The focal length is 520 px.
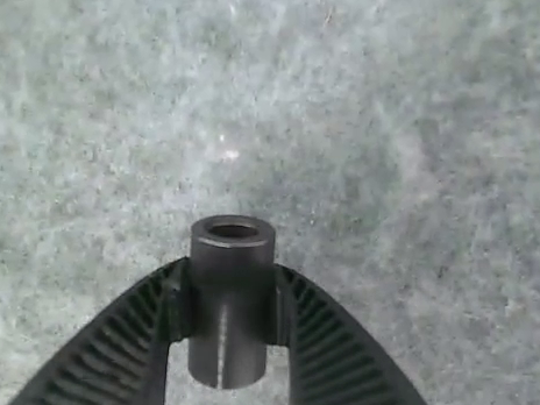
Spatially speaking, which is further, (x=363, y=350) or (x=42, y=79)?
(x=42, y=79)

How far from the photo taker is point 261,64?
14.7cm

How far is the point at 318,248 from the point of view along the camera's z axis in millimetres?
148

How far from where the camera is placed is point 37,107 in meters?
0.15

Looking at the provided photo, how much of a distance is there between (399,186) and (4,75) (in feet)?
0.38

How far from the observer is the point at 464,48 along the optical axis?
5.72 inches

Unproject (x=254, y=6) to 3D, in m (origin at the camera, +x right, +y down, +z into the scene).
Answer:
(-0.004, -0.055, 0.146)

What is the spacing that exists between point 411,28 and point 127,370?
114mm

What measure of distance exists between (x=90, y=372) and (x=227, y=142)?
0.08m

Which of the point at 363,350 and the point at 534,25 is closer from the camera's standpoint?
the point at 363,350

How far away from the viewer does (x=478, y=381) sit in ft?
0.49

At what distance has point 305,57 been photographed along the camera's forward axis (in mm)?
146

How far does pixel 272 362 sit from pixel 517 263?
0.240ft

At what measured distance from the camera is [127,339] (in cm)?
9.9

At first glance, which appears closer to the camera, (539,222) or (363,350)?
(363,350)

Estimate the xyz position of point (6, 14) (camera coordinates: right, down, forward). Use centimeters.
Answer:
(-7.4, -5.3, 14.6)

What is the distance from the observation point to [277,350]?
0.485 feet

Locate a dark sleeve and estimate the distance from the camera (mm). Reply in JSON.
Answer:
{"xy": [231, 310], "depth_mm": 116}
